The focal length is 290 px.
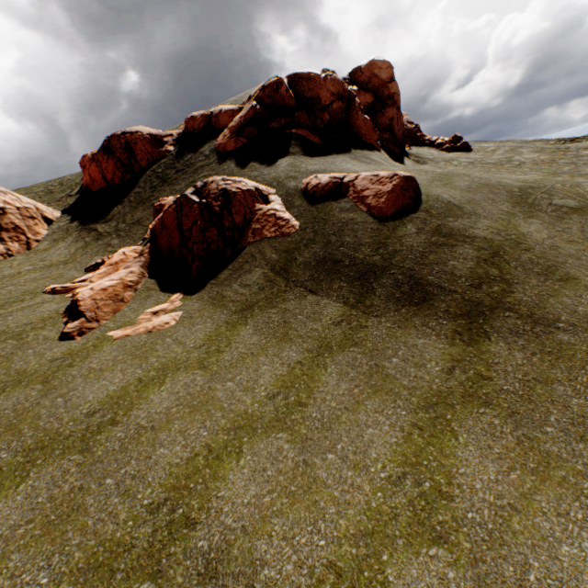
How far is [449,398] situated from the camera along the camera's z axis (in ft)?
21.5

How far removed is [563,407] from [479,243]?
5641 mm

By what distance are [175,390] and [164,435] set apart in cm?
128

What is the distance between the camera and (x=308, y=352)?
8.25 m

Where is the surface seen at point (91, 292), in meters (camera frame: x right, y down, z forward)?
(-7.55, -0.05, 10.96)

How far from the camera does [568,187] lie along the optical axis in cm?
1379

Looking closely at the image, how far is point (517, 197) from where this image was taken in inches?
511

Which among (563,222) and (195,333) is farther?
(563,222)

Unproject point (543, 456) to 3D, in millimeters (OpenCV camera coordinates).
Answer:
(4610, 2997, 5434)

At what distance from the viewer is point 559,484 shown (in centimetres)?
507

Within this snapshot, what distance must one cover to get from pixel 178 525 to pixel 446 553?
4258 millimetres

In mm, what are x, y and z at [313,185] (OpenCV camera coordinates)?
(900, -4962, 13398)

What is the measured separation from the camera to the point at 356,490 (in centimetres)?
520

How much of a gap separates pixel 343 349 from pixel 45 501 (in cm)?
695

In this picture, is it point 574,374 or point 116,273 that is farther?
point 116,273

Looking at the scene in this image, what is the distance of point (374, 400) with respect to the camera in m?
6.77

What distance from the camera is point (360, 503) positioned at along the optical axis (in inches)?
197

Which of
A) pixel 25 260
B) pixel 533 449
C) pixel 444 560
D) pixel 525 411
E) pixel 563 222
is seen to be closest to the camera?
pixel 444 560

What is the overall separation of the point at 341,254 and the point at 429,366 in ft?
16.4

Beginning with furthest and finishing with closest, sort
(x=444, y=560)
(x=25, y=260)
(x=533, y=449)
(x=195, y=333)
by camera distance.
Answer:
(x=25, y=260)
(x=195, y=333)
(x=533, y=449)
(x=444, y=560)

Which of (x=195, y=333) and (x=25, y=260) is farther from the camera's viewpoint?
(x=25, y=260)

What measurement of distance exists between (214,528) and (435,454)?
4.16 m

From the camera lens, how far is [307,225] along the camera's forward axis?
12250 mm
